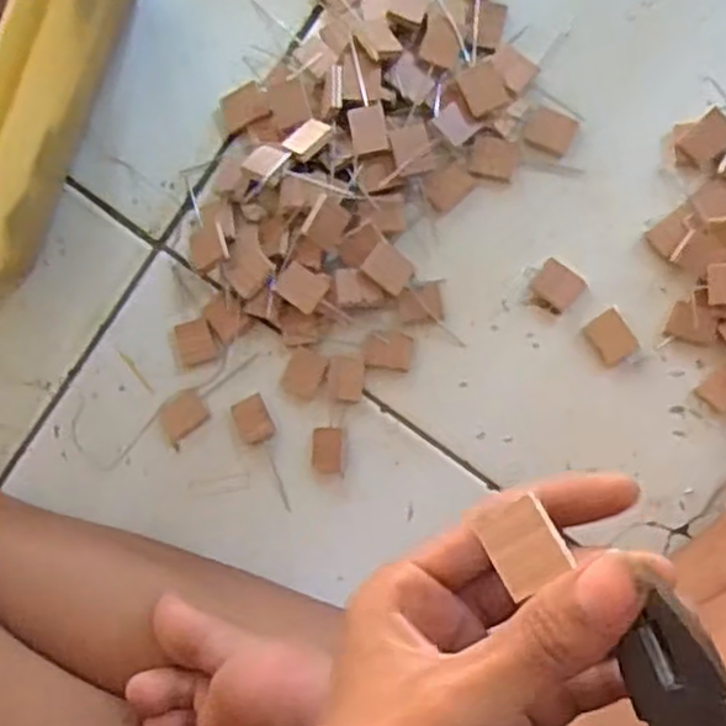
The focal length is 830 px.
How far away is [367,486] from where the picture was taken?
44.7 cm

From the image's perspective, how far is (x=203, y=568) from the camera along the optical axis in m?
0.432

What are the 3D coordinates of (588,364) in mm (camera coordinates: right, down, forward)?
(120, 2, 439)

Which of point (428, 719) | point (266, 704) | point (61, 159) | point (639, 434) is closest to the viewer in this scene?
point (428, 719)

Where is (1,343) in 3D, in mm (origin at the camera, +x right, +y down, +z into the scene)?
(-210, -10, 488)

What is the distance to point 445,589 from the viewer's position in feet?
0.829

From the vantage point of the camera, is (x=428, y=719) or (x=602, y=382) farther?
(x=602, y=382)

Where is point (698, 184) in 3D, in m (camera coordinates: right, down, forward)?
(0.172, -0.090, 0.433)

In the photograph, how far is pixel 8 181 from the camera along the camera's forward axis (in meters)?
0.405

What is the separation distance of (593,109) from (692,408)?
0.544 feet

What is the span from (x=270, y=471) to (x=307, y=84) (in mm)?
210

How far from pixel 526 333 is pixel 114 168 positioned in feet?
0.820

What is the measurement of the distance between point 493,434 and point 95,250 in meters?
0.248

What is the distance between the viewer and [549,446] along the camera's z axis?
439 mm

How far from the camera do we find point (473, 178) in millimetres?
456

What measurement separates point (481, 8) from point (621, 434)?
238 millimetres

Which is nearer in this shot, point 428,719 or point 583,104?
point 428,719

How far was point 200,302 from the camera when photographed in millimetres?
469

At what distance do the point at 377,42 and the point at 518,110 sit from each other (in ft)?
0.266

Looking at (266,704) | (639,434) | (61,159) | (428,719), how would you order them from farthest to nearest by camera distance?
(61,159) → (639,434) → (266,704) → (428,719)

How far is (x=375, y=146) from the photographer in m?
0.444

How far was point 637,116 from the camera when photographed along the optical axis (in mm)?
448
